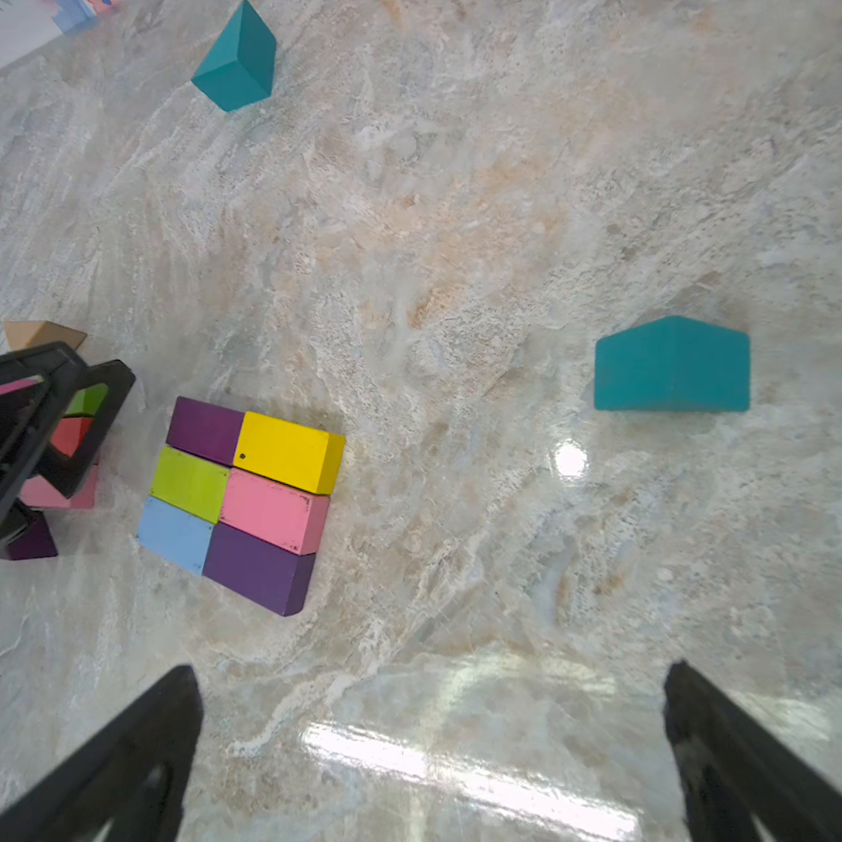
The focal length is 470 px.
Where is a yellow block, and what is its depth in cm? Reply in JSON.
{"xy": [283, 451], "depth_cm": 25.5}
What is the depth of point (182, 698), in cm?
8.8
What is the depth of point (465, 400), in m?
0.234
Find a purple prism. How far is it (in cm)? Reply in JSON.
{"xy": [251, 565], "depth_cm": 25.2}
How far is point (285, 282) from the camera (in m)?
0.292
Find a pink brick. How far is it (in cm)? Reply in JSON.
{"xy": [269, 510], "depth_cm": 25.3}
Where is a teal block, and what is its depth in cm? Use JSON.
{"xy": [676, 363], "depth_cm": 17.3}
